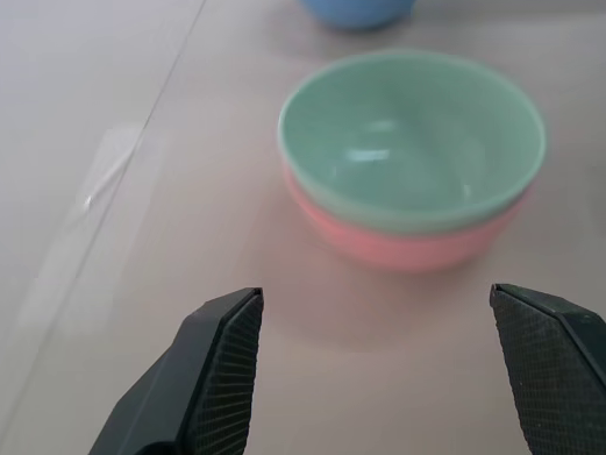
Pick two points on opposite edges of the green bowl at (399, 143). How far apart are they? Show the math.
Actual span ≈ 13.5 cm
Edge pixels: (282, 143), (546, 143)
Apparent span = 546 - 282 = 264 px
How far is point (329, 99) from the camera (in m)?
0.282
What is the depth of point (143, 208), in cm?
31.3
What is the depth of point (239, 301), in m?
0.089
